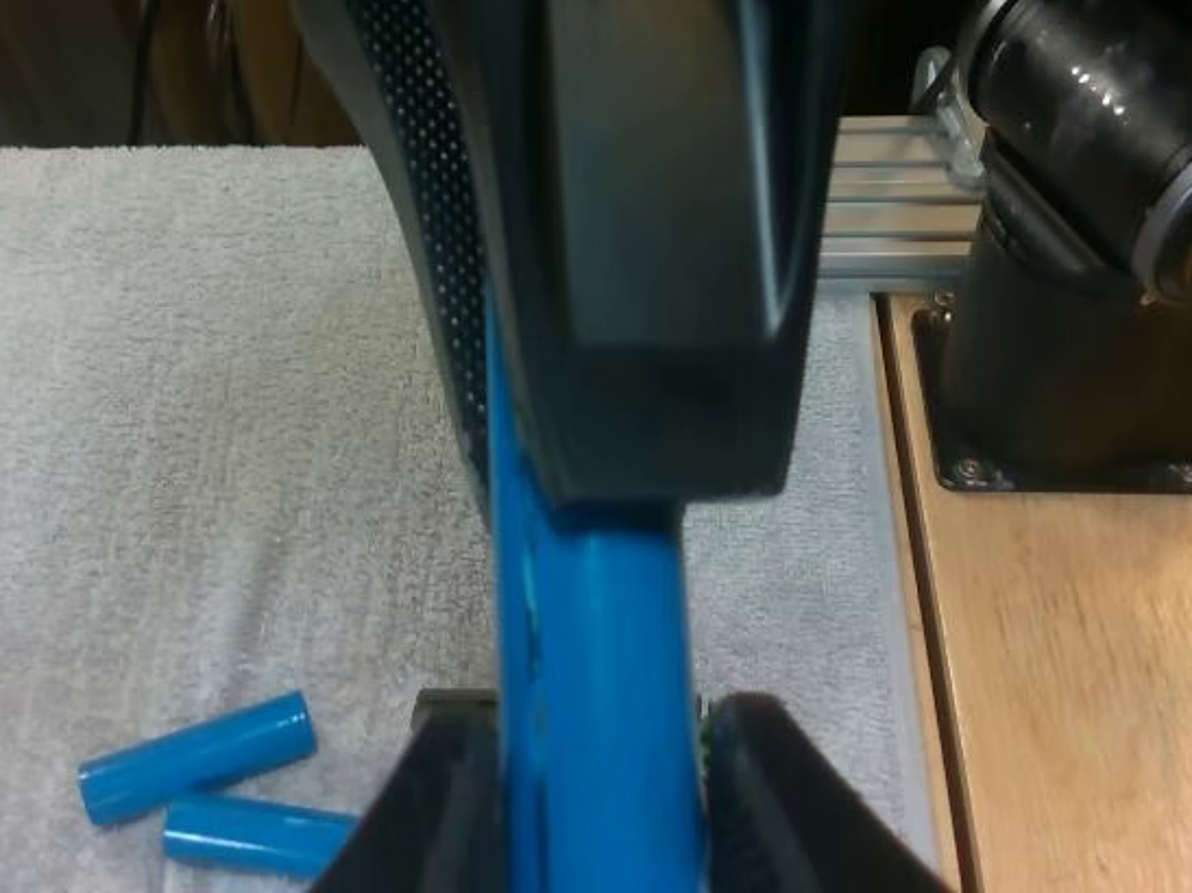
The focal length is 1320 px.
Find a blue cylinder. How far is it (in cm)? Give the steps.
Location: (247, 741)
Opposite edges: (186, 727), (207, 789)
Size in pixels = sqrt((207 - 186)**2 + (789 - 727)**2) = 65 px
True size ~ 1.8 cm
Distance = focal length * true size / size in pixels = 1320 * 1.8 / 65 = 36.6 cm
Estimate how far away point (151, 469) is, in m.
0.46
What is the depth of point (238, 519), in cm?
44.6
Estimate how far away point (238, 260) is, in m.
0.53
